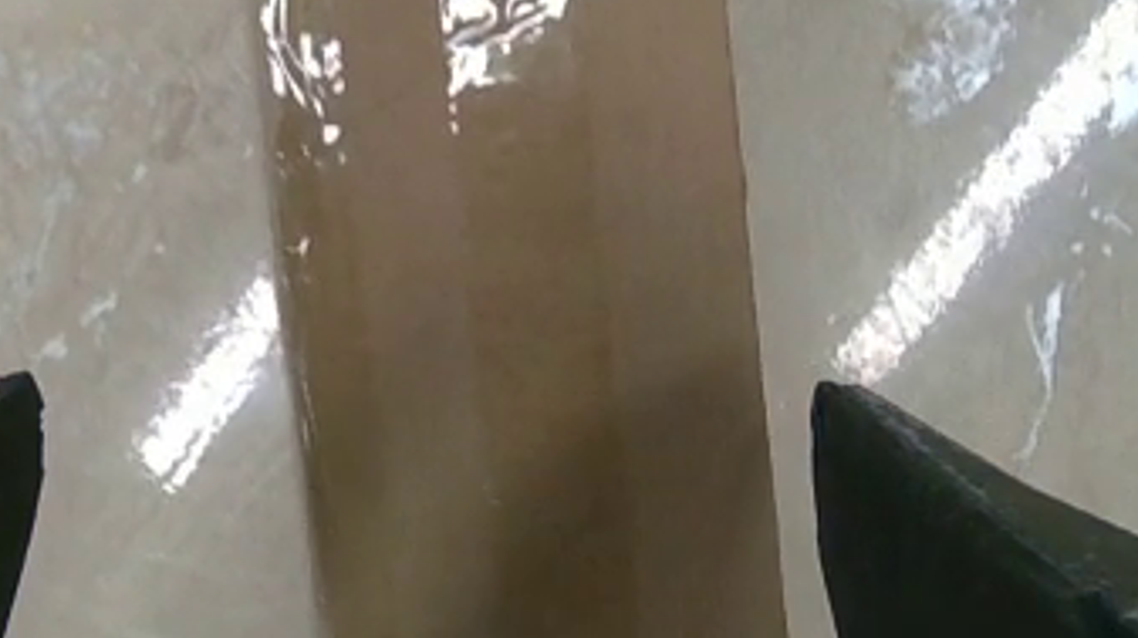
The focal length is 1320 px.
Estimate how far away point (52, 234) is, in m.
0.36
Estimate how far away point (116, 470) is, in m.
0.36
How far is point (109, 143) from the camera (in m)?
0.36
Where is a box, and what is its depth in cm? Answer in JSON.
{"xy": [494, 52], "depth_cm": 16.6}
